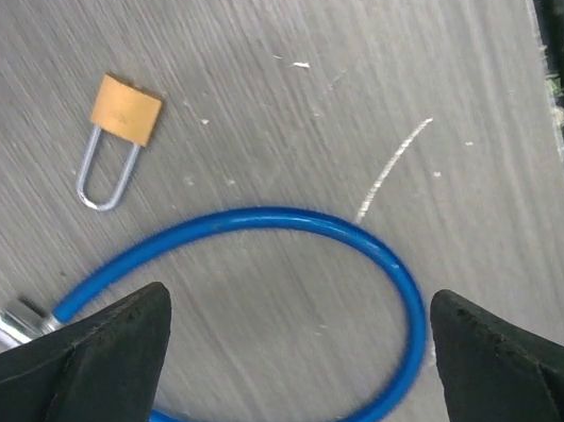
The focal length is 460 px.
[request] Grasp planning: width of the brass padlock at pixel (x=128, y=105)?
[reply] around 1.0 inches
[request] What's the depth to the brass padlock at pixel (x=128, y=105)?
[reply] around 8.9 inches
